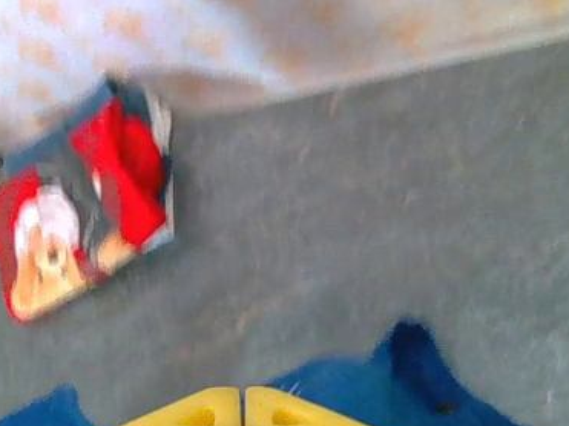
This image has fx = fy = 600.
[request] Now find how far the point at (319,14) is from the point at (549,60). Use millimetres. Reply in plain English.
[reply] Just about 234 mm.
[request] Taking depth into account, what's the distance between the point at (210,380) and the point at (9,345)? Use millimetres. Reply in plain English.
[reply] ~324 mm
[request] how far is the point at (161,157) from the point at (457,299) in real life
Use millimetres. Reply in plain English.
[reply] They're about 375 mm apart.
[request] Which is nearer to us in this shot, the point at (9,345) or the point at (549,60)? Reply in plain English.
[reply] Pretty sure it's the point at (549,60).
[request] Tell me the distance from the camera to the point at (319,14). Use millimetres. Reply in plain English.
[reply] Approximately 637 mm.
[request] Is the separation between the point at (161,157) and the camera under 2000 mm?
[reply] yes
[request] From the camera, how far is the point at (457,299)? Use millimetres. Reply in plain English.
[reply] Approximately 551 mm.
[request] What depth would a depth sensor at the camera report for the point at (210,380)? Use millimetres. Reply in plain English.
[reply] I'd say 627 mm.
